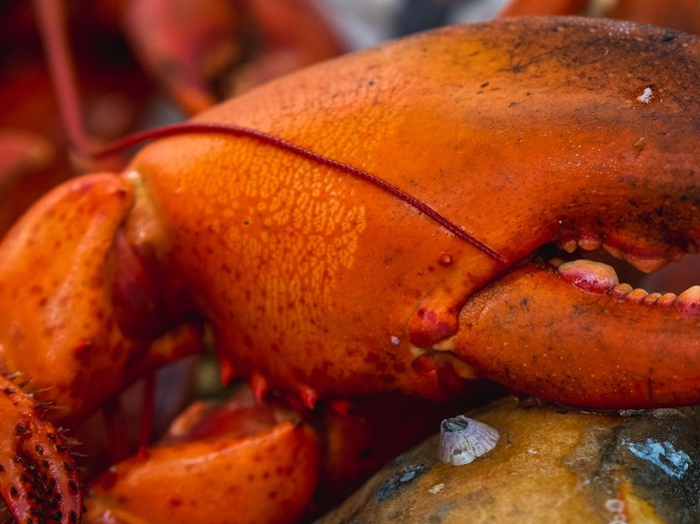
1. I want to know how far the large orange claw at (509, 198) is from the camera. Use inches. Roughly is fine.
about 10 in
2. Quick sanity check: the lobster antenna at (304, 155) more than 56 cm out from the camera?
no
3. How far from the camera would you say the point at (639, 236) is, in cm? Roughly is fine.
about 25 cm
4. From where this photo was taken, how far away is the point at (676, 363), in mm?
about 243 mm
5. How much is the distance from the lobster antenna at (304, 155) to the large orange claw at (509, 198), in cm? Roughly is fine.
about 4 cm
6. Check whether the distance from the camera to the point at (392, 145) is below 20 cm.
no
